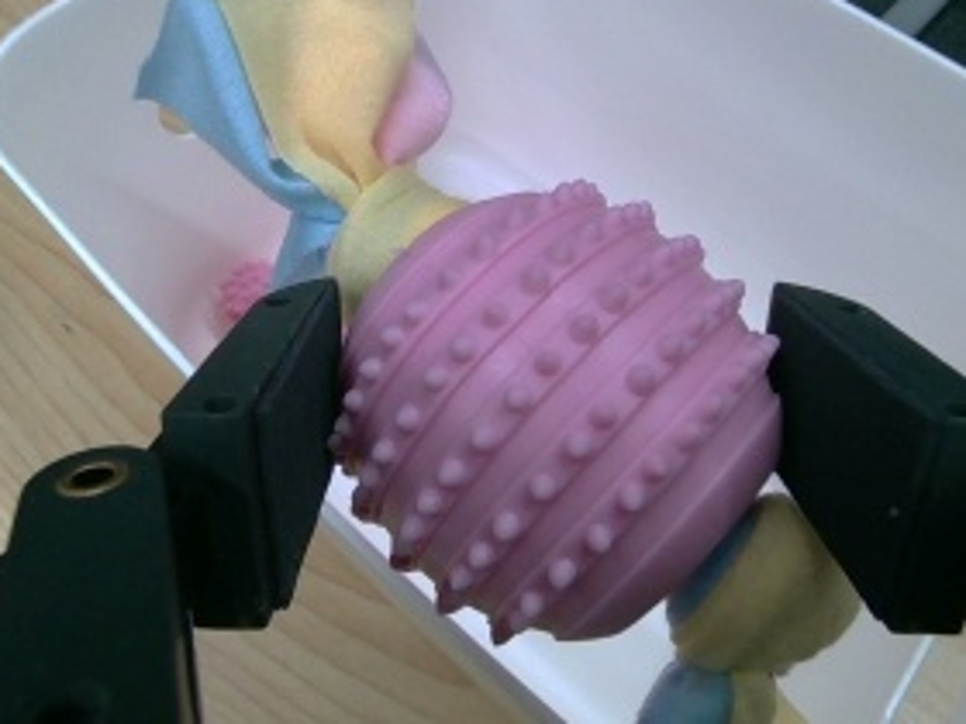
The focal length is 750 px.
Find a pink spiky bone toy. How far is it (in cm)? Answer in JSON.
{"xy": [557, 439], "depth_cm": 7.9}
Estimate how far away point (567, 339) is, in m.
0.081
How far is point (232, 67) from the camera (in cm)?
10.6
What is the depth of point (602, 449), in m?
0.079
